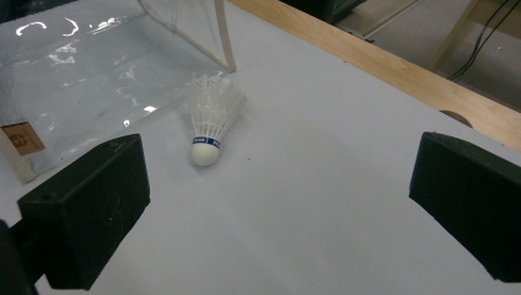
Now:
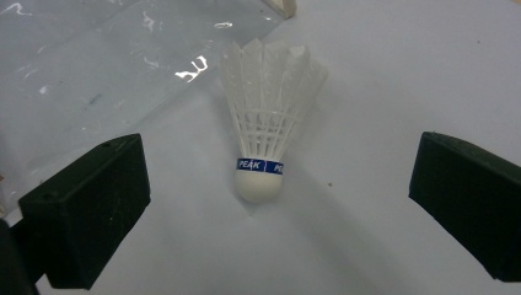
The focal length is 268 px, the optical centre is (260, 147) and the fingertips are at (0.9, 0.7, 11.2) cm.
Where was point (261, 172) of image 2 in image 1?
[205, 144]
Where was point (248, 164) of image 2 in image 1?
[198, 139]
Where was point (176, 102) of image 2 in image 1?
[156, 115]
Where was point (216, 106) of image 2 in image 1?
[183, 118]
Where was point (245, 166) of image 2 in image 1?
[196, 141]
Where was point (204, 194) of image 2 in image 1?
[171, 165]
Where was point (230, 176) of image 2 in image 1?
[188, 154]
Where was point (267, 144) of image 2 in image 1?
[210, 129]
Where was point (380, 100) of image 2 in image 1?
[283, 116]
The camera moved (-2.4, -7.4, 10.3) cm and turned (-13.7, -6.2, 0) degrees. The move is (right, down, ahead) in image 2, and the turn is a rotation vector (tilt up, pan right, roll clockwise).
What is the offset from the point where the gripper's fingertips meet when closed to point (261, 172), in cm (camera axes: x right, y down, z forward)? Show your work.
In image 1: (205, 144)
Lens distortion: small
With the camera's turn undone = (205, 144) rotated by (13.7, 6.2, 0) degrees = (234, 79)
Disparity in y = 79 - 172 = -93 px
Pixels from centre = 79 - 147 = -68 px
Depth = (focal length * move down - pixels from centre * move ahead) / disparity = (268 * (-7.4) - (-68) * 10.3) / (-93) = (-1983.2 - (-700.4)) / (-93) = -1282.8 / (-93) = 13.8 cm
Right of the camera = (x - centre x) * depth / focal length = (261 - 260) * 13.8 / 268 = 0.1 cm
Down from the camera = (y - centre y) * depth / focal length = (172 - 147) * 13.8 / 268 = 1.3 cm
Offset = (right, down, depth) - fingertips = (0.1, 1.3, 13.8) - (0.9, 0.7, 11.2) = (-0.8, 0.6, 2.6) cm
If I closed now, would that point be between the fingertips? no
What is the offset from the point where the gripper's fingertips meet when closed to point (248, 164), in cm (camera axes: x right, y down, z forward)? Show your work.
In image 1: (198, 139)
Lens distortion: small
With the camera's turn undone = (198, 139) rotated by (13.7, 6.2, 0) degrees = (226, 74)
Disparity in y = 74 - 164 = -90 px
Pixels from centre = 74 - 147 = -73 px
Depth = (focal length * move down - pixels from centre * move ahead) / disparity = (268 * (-7.4) - (-73) * 10.3) / (-90) = (-1983.2 - (-751.9)) / (-90) = -1231.3 / (-90) = 13.7 cm
Right of the camera = (x - centre x) * depth / focal length = (248 - 260) * 13.7 / 268 = -0.6 cm
Down from the camera = (y - centre y) * depth / focal length = (164 - 147) * 13.7 / 268 = 0.9 cm
Offset = (right, down, depth) - fingertips = (-0.6, 0.9, 13.7) - (0.9, 0.7, 11.2) = (-1.5, 0.2, 2.5) cm
If I closed now, would that point be between the fingertips? no
